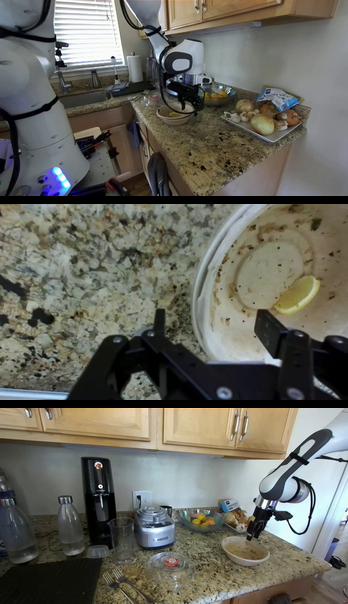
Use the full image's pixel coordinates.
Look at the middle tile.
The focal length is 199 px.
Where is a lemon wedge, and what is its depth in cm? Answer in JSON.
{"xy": [297, 295], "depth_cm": 23.2}
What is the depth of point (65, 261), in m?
0.203
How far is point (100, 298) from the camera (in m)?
0.224
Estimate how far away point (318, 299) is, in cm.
24.1
